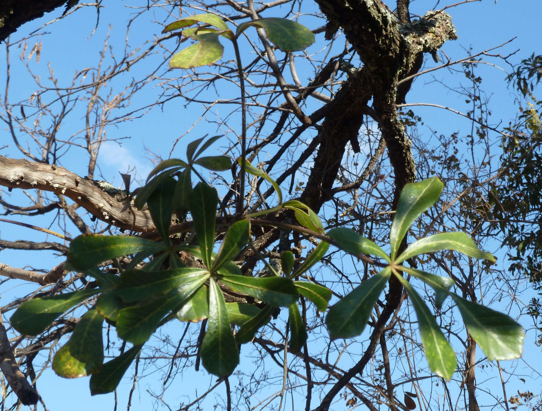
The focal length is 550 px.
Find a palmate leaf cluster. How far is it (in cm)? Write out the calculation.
Location: (219, 269)
Edges: (14, 314), (492, 257)
Size in pixels = sqrt((492 - 14)**2 + (314 - 257)**2) = 481 px
Physical size ~ 38.9 cm
Depth = focal length * physical size / size in pixels = 550 * 38.9 / 481 = 44.5 cm
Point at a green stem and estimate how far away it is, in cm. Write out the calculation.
Location: (243, 128)
Edges: (234, 38), (241, 212)
Size in pixels = sqrt((241 - 234)**2 + (212 - 38)**2) = 174 px
Physical size ~ 14.8 cm
Depth = focal length * physical size / size in pixels = 550 * 14.8 / 174 = 46.8 cm
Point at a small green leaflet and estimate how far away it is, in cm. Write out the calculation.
Location: (431, 336)
Edges: (401, 275), (451, 378)
Size in pixels = sqrt((451 - 401)**2 + (378 - 275)**2) = 114 px
Physical size ~ 8.3 cm
Depth = focal length * physical size / size in pixels = 550 * 8.3 / 114 = 40.0 cm
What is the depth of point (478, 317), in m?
0.402
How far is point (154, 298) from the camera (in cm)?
42.4
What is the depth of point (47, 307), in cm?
47.9
